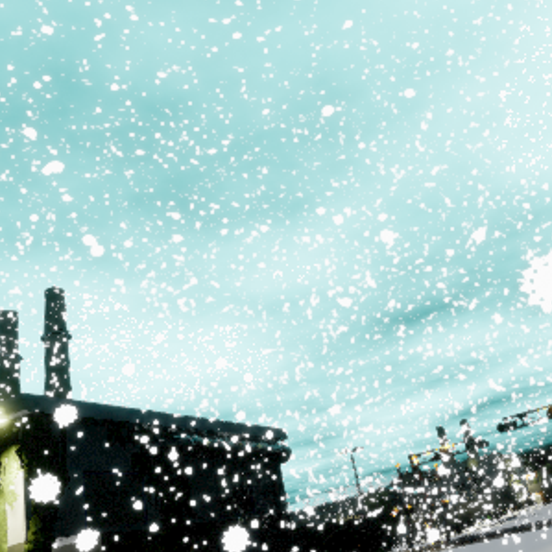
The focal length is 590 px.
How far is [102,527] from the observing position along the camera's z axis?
2776cm

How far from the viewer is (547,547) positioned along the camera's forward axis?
93.0 ft

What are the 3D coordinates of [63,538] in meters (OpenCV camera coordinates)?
(-8.70, 11.15, 25.64)

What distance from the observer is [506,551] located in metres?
32.0

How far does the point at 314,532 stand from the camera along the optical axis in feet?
95.6

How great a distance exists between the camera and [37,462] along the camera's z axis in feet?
83.4

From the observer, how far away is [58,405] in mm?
26768

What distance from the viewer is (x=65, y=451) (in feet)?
90.2

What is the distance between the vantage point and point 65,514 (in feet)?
86.3

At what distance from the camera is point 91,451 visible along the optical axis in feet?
94.6
